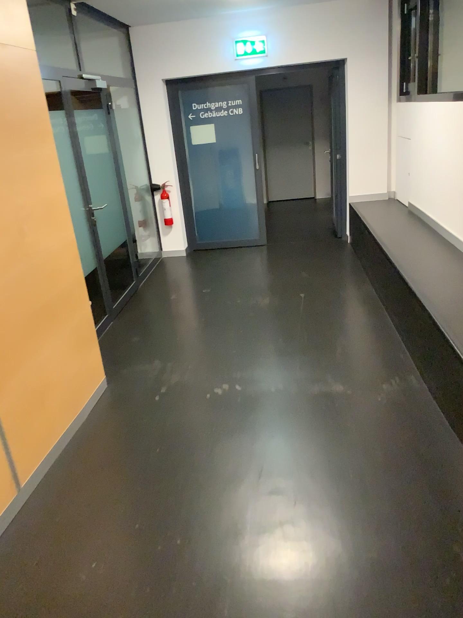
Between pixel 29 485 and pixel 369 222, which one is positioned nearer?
pixel 29 485

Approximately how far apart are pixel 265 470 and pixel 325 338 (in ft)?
5.18

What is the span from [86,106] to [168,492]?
3289 mm

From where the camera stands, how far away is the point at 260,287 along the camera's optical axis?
4992 millimetres

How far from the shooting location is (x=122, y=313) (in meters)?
4.71

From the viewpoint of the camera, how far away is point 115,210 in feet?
16.0

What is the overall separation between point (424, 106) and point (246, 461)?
11.5 ft

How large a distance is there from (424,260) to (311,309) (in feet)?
3.37

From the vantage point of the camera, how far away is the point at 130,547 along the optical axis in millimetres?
1992

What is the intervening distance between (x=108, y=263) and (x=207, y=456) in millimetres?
2540

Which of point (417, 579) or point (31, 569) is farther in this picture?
point (31, 569)

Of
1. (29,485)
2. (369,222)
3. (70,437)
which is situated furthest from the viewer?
(369,222)

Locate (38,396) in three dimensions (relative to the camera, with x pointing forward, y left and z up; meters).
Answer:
(2.50, 0.94, -0.46)

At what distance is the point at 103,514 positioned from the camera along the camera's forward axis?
7.21 feet

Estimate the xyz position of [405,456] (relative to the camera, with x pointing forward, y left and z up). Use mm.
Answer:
(2406, -822, -724)

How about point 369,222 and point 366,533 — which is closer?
point 366,533

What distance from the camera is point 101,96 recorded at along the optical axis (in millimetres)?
4547

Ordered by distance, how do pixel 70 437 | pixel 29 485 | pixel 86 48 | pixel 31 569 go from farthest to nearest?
pixel 86 48 → pixel 70 437 → pixel 29 485 → pixel 31 569

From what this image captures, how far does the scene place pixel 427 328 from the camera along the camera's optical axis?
3.08 meters

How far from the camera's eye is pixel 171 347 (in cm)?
393

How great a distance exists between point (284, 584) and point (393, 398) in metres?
1.47

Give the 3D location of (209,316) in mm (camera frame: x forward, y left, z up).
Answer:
(4438, 179, -121)

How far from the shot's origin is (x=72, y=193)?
13.1 ft
